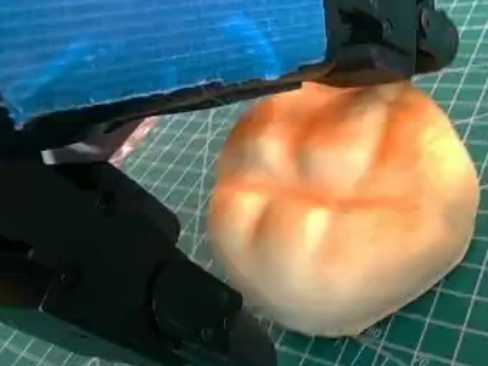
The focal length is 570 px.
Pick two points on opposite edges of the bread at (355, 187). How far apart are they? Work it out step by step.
Real size: about 7.0 cm
Endpoints: (224, 267), (454, 129)
Size in the image = sqrt((454 - 224)^2 + (267 - 129)^2) = 268 px
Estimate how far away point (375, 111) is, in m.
0.143
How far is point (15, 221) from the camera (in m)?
0.071
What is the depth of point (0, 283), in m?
0.076
